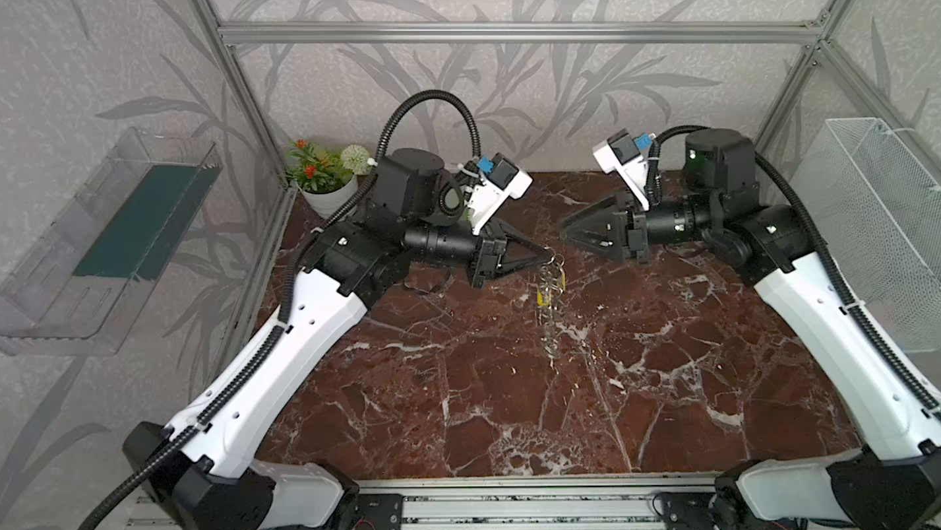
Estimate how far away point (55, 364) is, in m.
0.63
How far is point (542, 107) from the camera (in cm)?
112.8
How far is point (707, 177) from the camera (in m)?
0.53
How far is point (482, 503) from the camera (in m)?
0.78
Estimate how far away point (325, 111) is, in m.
1.12
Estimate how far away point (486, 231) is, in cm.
54.2
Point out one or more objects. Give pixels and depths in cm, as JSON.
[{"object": "white wire mesh basket", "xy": [924, 270], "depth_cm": 62.2}, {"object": "aluminium base rail", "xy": [552, 529], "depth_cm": 74.4}]
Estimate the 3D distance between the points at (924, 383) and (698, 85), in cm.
80.2
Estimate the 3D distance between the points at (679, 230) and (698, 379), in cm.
46.8
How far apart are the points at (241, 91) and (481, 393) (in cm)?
80.0
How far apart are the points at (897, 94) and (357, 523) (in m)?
1.12
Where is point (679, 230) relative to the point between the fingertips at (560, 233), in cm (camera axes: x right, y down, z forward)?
13.2, -0.5, -4.5
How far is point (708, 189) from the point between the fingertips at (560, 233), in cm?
17.7
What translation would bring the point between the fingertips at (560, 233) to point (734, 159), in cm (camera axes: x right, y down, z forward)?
16.5, -8.0, -10.6
